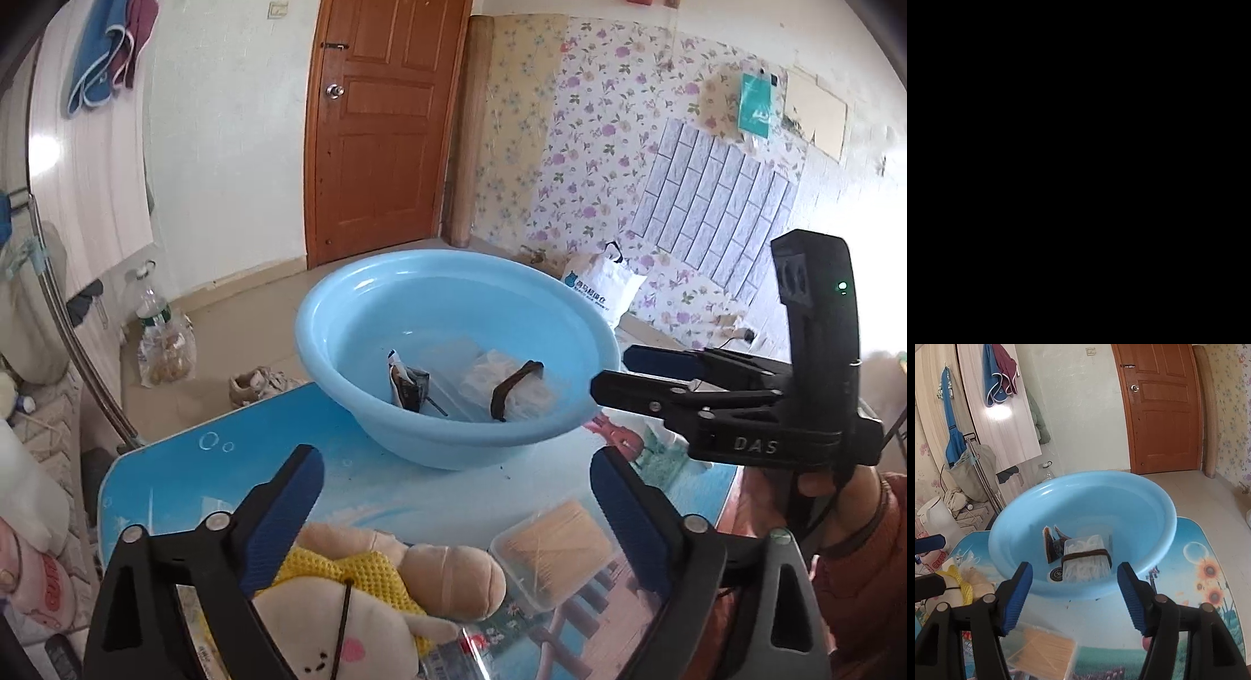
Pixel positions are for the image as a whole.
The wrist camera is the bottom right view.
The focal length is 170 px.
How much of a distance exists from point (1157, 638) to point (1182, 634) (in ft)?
0.53

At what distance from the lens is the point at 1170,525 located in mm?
163

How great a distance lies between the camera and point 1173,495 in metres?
1.31

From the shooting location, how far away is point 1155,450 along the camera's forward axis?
59.29 inches

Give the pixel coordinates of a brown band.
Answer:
(1086,554)

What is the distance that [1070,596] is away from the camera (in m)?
0.12

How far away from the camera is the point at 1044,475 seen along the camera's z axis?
1.56 m

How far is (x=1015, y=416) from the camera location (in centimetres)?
82.2

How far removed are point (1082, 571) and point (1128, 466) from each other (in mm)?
1606

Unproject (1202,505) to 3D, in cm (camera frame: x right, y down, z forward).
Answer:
(95.5, -6.1, 112.8)

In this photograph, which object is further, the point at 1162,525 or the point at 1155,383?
the point at 1155,383

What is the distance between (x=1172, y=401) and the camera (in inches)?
47.40

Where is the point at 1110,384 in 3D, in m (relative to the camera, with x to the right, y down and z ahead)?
(0.255, -1.098, 1.157)

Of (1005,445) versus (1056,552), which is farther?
(1005,445)

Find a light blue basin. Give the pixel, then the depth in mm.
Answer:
[1169,510], 186 mm

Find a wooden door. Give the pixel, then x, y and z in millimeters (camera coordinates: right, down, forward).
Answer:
[1160, 401], at (727, -1023, 1221)

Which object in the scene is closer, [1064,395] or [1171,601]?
[1171,601]

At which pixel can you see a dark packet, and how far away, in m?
(1050, 546), 0.256 m

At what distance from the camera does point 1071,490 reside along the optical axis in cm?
32.5

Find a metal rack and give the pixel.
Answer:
(982, 482)

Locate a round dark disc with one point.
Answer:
(1056,574)

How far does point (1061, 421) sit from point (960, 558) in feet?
4.53
